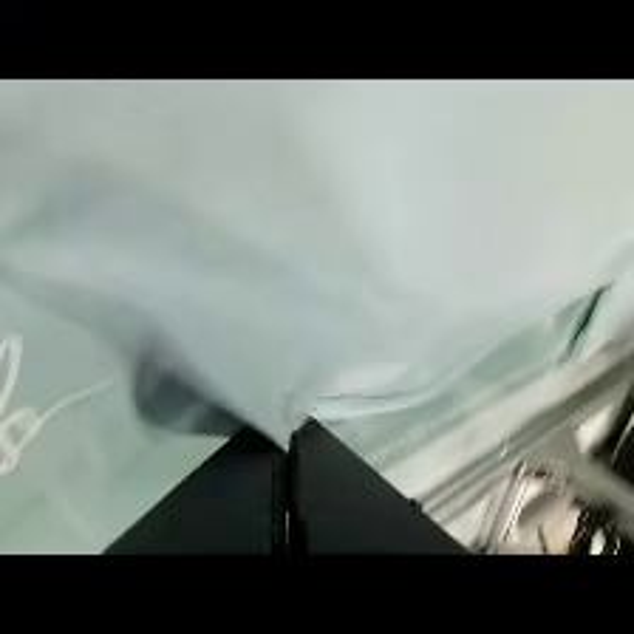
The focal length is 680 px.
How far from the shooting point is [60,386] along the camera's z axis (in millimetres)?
199

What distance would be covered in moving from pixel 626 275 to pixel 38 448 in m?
0.403

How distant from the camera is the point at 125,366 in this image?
21.2 cm

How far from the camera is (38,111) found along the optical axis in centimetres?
15.2

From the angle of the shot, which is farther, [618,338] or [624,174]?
[618,338]

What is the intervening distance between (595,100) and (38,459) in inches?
10.74

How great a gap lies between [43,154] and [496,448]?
1.319 ft

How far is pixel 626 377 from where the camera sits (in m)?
0.601

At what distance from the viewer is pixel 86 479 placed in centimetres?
22.8

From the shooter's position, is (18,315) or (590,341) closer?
(18,315)

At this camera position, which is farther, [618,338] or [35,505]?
[618,338]

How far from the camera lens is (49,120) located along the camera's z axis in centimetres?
15.5

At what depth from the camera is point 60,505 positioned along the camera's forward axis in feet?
0.738

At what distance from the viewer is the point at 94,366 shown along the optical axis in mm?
204

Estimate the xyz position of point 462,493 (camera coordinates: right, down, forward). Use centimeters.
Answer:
(11.8, 11.8, 48.2)

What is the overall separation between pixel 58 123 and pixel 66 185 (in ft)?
0.052

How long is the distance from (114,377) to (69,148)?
0.253 ft

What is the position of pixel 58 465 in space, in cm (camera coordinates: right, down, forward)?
(-7.5, 4.4, 21.5)

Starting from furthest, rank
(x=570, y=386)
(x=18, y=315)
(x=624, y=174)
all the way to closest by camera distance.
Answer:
(x=570, y=386)
(x=624, y=174)
(x=18, y=315)

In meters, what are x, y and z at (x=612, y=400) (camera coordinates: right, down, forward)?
(0.284, 0.065, 0.609)

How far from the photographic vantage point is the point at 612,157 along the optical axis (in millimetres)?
349

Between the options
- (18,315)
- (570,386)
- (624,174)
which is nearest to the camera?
(18,315)

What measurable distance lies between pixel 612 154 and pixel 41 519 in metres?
0.314
